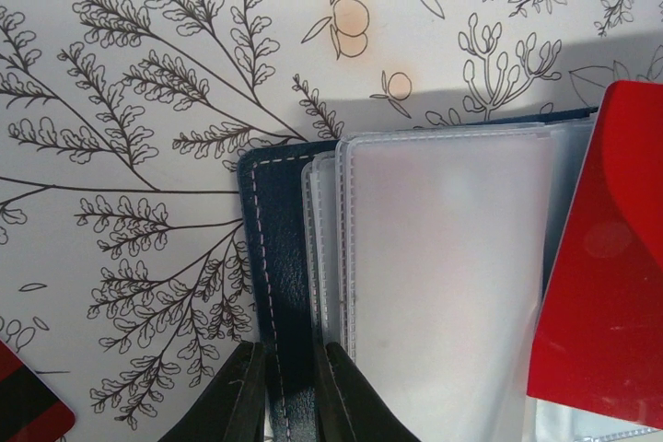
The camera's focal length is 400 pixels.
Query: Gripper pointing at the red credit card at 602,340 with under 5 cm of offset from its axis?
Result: no
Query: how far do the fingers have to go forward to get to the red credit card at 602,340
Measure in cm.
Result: 0.7 cm
